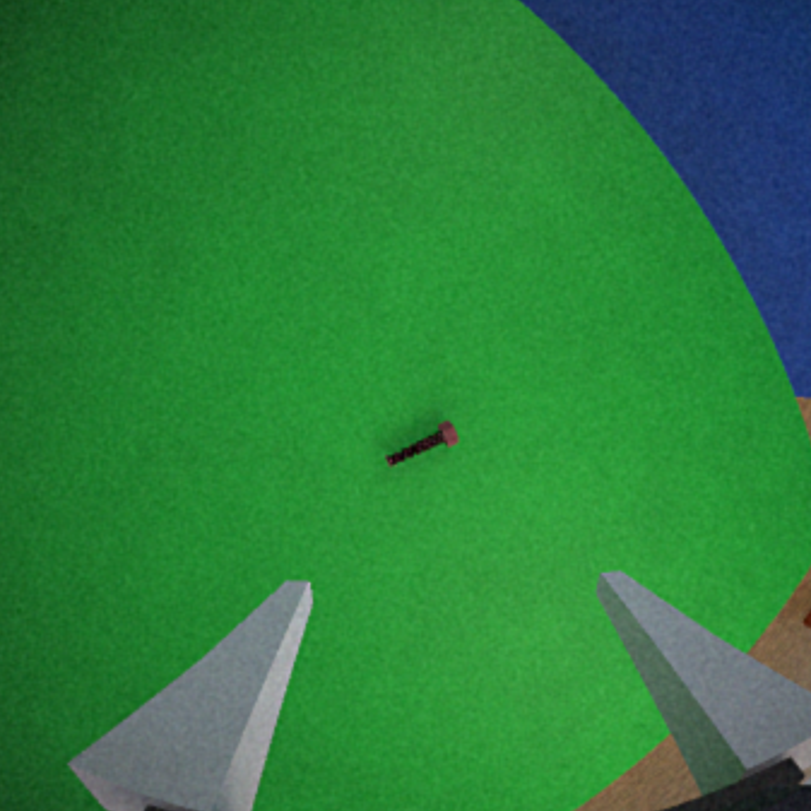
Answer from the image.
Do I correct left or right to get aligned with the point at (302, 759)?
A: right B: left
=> B
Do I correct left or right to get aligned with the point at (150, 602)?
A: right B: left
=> B
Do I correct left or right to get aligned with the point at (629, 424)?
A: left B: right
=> B
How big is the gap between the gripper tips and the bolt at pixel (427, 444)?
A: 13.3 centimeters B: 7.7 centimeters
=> A
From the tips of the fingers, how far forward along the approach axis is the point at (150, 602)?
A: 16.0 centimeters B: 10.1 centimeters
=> B
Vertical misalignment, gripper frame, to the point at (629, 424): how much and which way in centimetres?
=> 0.8 centimeters up
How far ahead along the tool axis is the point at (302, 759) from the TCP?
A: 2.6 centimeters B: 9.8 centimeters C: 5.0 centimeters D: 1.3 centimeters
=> B
